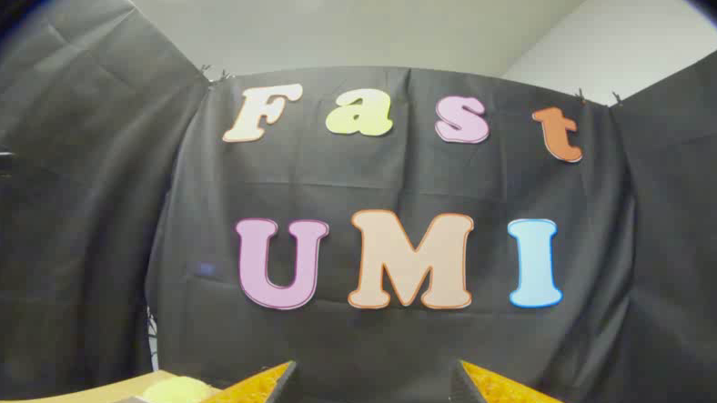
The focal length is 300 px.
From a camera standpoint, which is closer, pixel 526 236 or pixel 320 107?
pixel 526 236

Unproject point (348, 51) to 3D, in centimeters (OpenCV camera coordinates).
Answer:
(-13.7, -183.0, 277.6)

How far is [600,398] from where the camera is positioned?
0.54 metres

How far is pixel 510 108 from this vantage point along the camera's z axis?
116.0cm

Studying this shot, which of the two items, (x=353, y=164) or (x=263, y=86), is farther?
(x=263, y=86)

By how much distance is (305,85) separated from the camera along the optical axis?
1331 millimetres

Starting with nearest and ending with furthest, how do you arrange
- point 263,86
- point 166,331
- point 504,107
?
point 166,331 < point 504,107 < point 263,86

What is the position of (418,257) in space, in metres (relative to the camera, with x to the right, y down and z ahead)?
(0.186, 0.200, 0.906)

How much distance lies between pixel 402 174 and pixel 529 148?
54.2cm

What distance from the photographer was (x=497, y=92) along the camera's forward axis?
3.984 feet

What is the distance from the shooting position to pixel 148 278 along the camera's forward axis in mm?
930

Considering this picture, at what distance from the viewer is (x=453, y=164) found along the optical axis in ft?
3.44

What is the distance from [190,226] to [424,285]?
0.90m

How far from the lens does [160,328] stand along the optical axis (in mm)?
856

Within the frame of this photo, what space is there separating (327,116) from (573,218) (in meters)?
1.07

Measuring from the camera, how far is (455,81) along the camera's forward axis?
1.26m

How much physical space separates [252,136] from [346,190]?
532mm

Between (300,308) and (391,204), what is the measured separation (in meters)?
0.49

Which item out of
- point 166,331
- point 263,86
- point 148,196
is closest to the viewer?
point 166,331

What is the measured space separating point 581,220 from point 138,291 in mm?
1710

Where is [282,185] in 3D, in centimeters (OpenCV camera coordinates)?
(-28.2, -7.6, 109.1)

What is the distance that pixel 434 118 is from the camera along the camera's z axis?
115.7 cm
